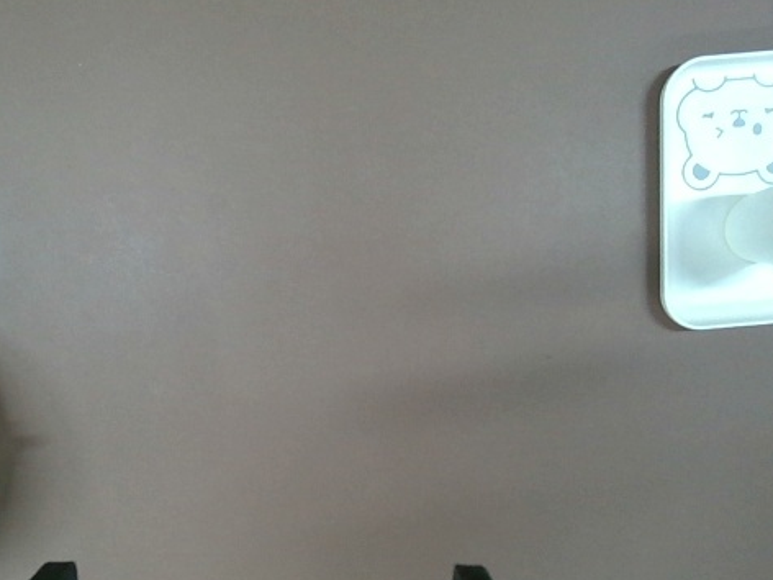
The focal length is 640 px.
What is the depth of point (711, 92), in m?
0.52
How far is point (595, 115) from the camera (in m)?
0.52
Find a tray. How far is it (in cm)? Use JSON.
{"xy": [742, 115], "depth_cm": 52.2}
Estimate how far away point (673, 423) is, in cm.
56.0
